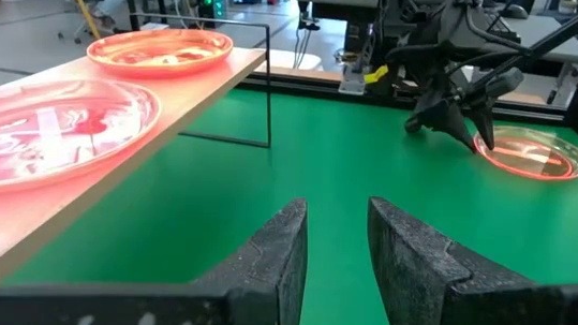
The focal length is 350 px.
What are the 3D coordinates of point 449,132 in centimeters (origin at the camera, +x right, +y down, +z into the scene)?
(24.6, -4.6, 51.5)

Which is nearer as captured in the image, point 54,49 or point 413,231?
point 413,231

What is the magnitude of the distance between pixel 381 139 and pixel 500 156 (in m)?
0.185

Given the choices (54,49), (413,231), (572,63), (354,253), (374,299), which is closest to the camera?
(413,231)

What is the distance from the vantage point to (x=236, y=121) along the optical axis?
618 millimetres

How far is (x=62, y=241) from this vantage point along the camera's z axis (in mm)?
376

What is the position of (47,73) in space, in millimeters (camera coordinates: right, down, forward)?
(-255, -94, 378)

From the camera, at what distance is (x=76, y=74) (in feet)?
1.228

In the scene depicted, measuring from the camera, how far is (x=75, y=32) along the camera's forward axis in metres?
3.964

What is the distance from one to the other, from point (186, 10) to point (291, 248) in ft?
15.559

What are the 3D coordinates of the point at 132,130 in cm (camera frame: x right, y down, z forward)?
(-11.5, -2.4, 26.1)

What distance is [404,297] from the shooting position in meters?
0.076

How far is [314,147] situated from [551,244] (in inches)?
12.91

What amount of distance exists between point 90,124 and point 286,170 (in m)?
0.268

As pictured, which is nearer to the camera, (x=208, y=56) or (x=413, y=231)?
(x=413, y=231)

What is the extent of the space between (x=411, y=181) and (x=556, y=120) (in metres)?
0.383

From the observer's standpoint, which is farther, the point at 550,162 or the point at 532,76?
the point at 532,76

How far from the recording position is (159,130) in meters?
0.274

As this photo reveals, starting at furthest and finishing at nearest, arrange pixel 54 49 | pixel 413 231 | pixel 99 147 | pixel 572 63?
pixel 54 49 → pixel 572 63 → pixel 99 147 → pixel 413 231

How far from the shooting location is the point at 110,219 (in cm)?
40.5

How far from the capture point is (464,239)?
0.376 metres

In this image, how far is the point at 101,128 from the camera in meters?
0.268

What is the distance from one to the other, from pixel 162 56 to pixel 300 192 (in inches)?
9.19
